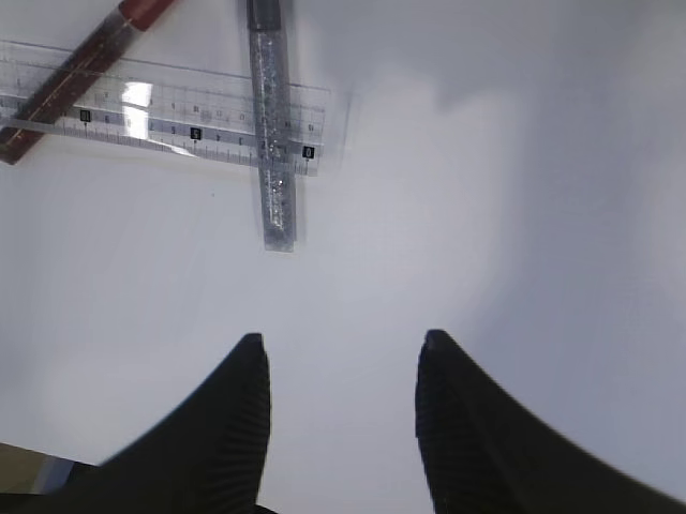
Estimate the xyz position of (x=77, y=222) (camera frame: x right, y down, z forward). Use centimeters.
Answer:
(-13.6, -0.8, 26.9)

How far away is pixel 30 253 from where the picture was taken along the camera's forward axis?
0.279 m

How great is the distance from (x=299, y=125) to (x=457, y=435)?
0.171 metres

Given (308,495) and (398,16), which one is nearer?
(398,16)

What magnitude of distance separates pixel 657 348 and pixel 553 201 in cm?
9.0

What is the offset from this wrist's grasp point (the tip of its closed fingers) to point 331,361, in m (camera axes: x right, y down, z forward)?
(-0.006, 0.040, 0.156)

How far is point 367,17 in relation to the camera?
0.715ft

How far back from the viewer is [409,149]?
0.234 metres

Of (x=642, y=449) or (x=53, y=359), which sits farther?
(x=53, y=359)

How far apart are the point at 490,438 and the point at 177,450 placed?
4.5cm

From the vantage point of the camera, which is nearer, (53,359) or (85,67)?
(85,67)

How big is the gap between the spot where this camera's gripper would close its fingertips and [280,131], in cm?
13.1

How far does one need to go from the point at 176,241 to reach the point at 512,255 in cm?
16.4

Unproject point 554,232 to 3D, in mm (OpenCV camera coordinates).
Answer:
(94, -2, 238)

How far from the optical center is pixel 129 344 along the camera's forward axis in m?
0.291

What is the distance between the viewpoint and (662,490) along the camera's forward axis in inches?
10.93

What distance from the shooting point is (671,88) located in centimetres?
21.2

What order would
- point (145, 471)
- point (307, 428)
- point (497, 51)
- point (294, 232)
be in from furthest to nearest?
point (307, 428), point (294, 232), point (497, 51), point (145, 471)

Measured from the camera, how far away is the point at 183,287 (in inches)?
10.78

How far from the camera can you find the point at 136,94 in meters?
0.232

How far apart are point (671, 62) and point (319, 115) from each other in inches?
5.62

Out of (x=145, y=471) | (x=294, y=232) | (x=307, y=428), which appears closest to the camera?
(x=145, y=471)

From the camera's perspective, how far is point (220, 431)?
79mm

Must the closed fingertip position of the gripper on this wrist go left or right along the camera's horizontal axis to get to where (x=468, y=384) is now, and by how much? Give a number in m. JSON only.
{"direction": "right", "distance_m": 0.023}

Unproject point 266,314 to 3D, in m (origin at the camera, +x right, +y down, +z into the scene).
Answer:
(-0.041, 0.040, 0.273)

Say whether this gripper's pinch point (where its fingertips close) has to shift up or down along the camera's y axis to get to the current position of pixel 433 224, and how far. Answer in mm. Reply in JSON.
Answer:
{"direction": "up", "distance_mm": 31}

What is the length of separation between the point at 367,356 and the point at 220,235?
9.7cm
